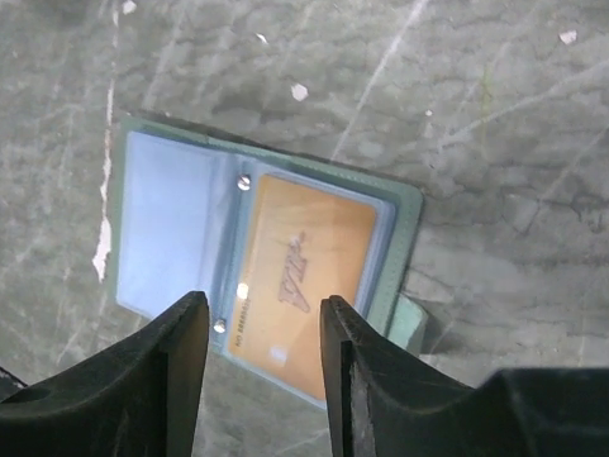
A straight line from the point at (x=176, y=294) to the holder at (x=166, y=227) would be 1.4 inches long.
The holder at (x=166, y=227) has a depth from the camera of 9.5 inches.
The orange card at (x=303, y=280) appears at a camera distance of 8.2 inches.
The real-world distance between the point at (x=452, y=162) and the orange card at (x=303, y=280) is approximately 3.0 inches.
